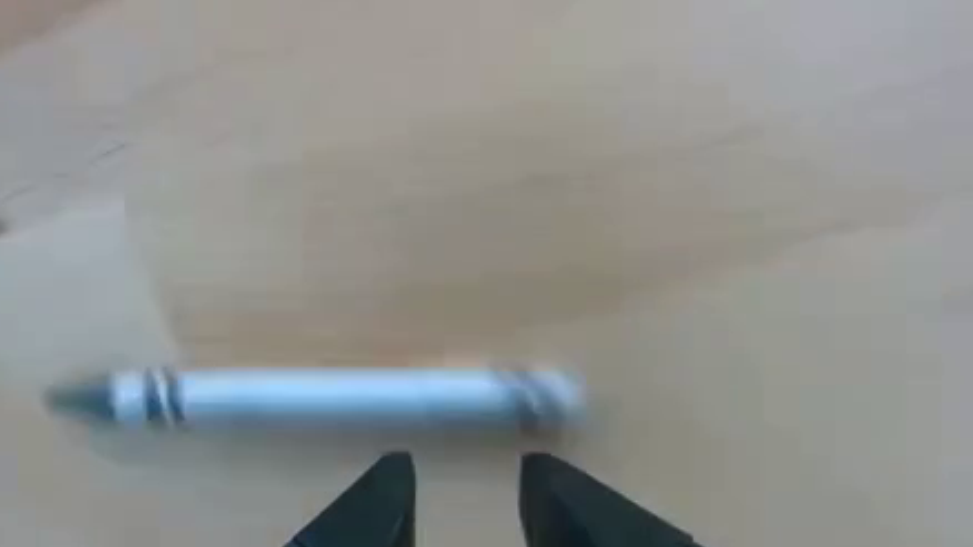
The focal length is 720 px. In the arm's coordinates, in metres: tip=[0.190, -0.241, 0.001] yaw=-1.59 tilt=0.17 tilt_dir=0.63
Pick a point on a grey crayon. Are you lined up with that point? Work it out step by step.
Grey crayon: at (321, 396)
Where the gripper would land: (481, 459)
Offset right in the image ≈ -0.027 m
Offset up in the image ≈ 0.010 m
Image right, in the arm's axes = (cos(yaw), sin(yaw)) = (cos(-1.59), sin(-1.59)) = (-0.019, -1.000)
Image up, in the arm's axes = (-sin(yaw), cos(yaw)) = (1.000, -0.019)
Move = offset right · image right + offset up · image up = -0.027 · (-0.019, -1.000) + 0.010 · (1.000, -0.019) = (0.011, 0.027) m
Goal = tip + move = (0.190, -0.241) + (0.011, 0.027) = (0.201, -0.214) m
Distance to move = √(0.011² + 0.027²) = 0.029 m
Lined up (within 0.02 m)? 0.029 ≥ 0.02, so no
